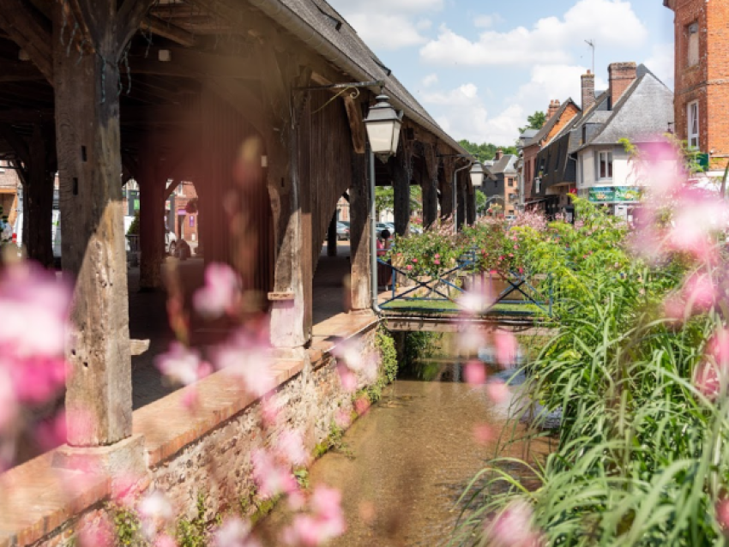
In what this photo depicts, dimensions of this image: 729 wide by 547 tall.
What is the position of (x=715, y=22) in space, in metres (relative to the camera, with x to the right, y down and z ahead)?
(8.58, -6.13, 18.36)

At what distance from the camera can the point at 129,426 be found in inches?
160

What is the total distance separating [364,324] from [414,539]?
409 centimetres

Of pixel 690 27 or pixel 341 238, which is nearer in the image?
pixel 690 27

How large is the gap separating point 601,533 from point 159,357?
5745 millimetres

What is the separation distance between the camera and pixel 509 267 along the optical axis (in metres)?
9.90

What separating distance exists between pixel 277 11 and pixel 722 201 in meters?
2.95

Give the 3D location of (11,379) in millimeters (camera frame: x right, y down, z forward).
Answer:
(-2914, 875, 6203)

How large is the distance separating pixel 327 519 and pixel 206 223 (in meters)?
4.48

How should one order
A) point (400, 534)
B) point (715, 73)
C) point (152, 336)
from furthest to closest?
1. point (715, 73)
2. point (152, 336)
3. point (400, 534)

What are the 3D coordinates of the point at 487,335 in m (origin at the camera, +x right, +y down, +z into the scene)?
(1.62, 0.82, 9.88)

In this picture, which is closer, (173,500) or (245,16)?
(173,500)

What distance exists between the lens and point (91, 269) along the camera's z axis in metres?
3.88

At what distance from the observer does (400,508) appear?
616cm

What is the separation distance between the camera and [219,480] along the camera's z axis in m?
5.15

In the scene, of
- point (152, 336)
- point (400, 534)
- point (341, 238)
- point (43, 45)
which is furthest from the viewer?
point (341, 238)

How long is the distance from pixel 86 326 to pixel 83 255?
0.36m

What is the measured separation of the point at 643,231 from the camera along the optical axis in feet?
14.4

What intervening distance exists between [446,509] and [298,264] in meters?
2.63

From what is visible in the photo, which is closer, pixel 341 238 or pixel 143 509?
pixel 143 509

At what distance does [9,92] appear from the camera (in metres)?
8.73

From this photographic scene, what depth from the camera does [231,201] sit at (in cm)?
912

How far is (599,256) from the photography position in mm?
5371
